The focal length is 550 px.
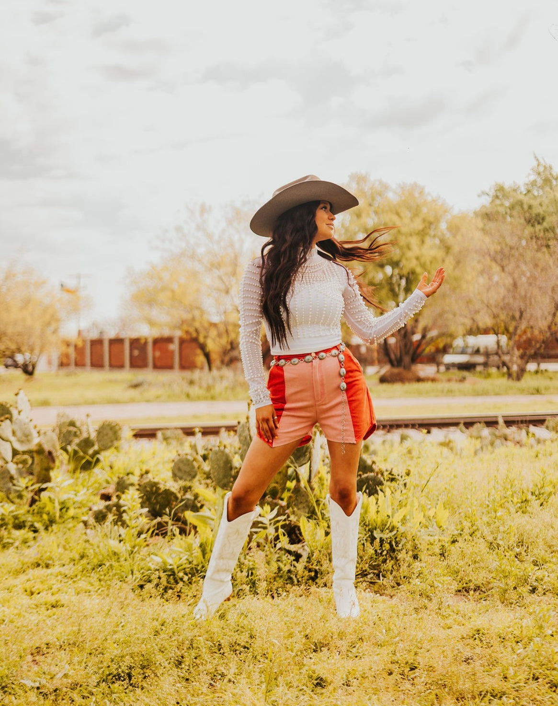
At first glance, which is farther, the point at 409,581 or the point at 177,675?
the point at 409,581

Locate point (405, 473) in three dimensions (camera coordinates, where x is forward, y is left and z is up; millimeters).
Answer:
(3598, -838, -793)

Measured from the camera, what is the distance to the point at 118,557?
2.79m

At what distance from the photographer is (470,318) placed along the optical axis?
1292 cm

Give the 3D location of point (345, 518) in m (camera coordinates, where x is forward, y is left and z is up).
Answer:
(2.37, -0.29, -0.72)

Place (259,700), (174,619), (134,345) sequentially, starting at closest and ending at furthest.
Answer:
(259,700)
(174,619)
(134,345)

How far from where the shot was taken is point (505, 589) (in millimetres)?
2457

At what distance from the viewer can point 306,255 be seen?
7.59 feet

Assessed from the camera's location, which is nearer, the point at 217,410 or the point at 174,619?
the point at 174,619

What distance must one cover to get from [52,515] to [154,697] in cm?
185

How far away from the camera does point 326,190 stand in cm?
227

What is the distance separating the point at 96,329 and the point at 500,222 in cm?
2009

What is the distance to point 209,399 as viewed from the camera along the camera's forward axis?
12.3 meters

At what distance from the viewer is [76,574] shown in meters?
2.75

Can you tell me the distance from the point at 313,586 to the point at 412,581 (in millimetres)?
463

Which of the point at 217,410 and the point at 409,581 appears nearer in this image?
the point at 409,581

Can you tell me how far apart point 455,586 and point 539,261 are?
551 centimetres

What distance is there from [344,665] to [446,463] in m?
2.52

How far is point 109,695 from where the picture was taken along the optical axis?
1.83m

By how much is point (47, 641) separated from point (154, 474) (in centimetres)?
199

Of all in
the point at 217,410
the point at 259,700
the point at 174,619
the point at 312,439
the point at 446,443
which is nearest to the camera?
the point at 259,700

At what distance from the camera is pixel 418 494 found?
3.37 m

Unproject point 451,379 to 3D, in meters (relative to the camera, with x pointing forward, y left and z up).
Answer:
(13.93, -4.41, -0.67)
